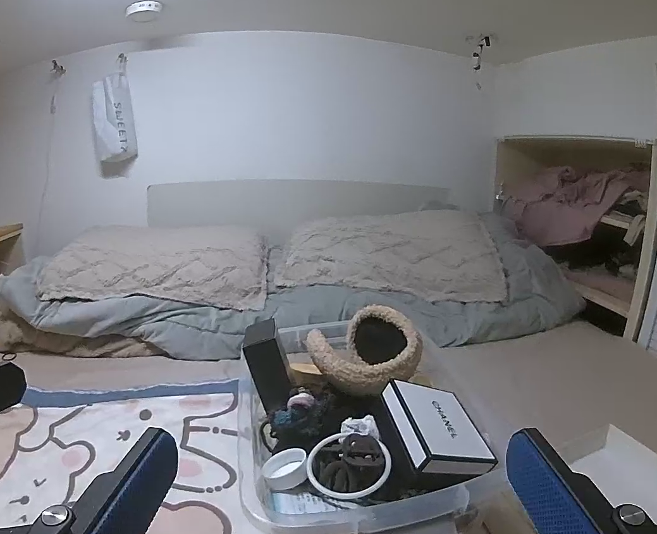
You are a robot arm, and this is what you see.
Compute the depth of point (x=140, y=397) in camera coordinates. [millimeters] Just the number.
713

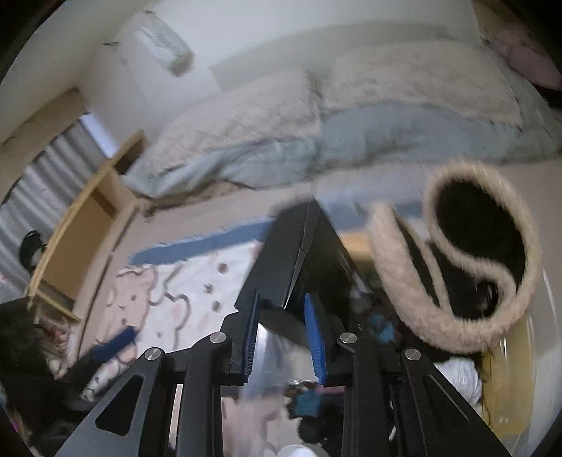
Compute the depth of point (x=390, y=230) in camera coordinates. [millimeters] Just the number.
133

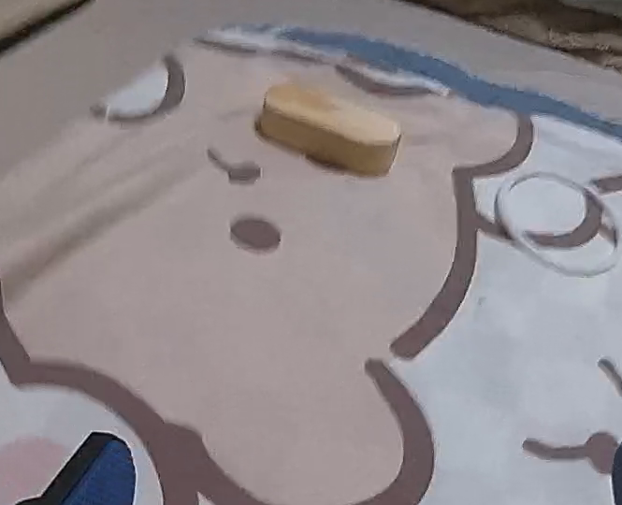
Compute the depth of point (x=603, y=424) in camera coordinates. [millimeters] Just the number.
208

